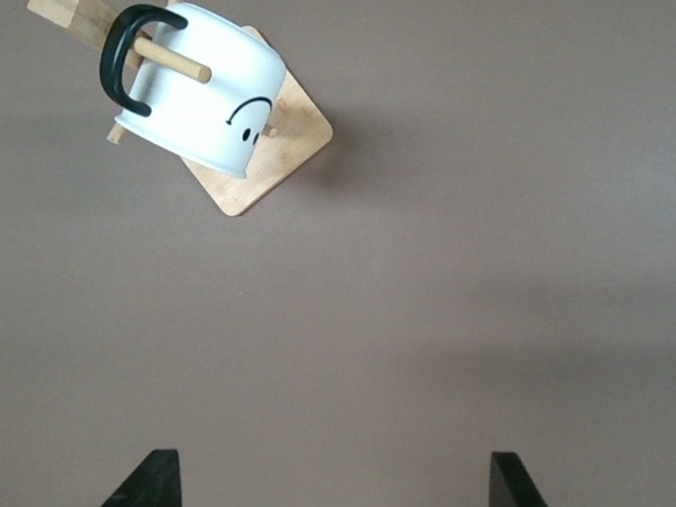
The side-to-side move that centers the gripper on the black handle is 0.120 meters left.
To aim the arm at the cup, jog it 0.090 meters left and 0.147 meters up.
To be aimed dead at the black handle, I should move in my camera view up.
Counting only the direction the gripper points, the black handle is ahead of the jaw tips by 0.146 meters.
